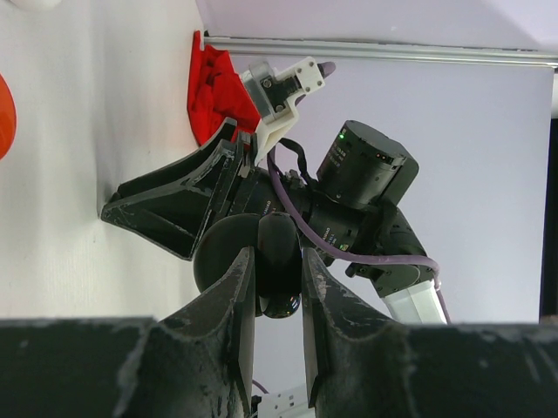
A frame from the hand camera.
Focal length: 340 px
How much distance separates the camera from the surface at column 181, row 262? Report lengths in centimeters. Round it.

56 centimeters

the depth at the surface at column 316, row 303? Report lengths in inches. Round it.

3 inches

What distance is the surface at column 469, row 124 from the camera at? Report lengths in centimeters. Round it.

89 centimeters

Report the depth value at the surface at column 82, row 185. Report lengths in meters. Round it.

0.24 meters

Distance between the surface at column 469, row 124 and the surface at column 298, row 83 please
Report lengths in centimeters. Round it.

83 centimeters

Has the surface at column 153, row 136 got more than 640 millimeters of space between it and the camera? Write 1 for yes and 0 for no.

0

